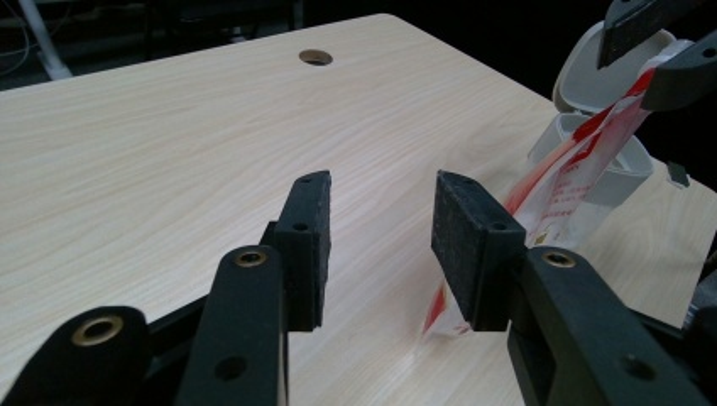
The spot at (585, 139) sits 0.162 meters from the camera.
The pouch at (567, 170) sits 0.171 meters from the camera.
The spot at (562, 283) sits 0.066 meters from the camera.
